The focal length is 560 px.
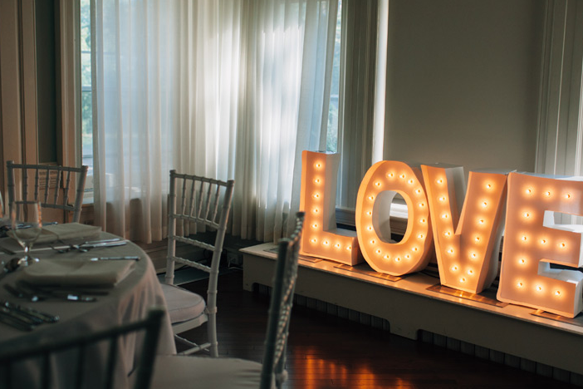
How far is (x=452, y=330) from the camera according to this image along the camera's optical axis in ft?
9.58

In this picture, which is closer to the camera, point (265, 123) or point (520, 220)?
point (520, 220)

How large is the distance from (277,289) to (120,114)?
9.03 feet

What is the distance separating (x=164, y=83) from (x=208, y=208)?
1863 millimetres

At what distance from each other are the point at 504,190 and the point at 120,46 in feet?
8.42

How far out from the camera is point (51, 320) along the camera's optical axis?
1258 millimetres

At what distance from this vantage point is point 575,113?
9.23 feet

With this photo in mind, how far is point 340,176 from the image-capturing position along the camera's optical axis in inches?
152

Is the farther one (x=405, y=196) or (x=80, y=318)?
(x=405, y=196)

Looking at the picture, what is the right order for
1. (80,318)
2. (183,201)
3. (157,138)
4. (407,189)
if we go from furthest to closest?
1. (157,138)
2. (407,189)
3. (183,201)
4. (80,318)

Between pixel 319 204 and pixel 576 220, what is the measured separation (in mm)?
1468

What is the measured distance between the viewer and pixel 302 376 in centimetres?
268

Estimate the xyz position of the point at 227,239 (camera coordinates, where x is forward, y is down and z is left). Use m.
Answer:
(4.63, 0.37, 0.53)

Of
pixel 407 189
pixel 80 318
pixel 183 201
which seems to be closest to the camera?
pixel 80 318

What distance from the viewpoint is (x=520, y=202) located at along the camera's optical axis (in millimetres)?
2746

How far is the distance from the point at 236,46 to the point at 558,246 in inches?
108

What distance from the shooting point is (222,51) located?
168 inches

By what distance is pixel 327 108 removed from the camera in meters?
3.80

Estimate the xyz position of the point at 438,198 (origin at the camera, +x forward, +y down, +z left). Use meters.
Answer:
(3.05, 0.02, -0.80)

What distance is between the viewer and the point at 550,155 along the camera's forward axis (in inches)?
114

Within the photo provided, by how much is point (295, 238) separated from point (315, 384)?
1428mm

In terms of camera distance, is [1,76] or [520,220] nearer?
[520,220]

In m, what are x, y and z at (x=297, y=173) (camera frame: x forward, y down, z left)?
(3.98, -0.15, -0.04)
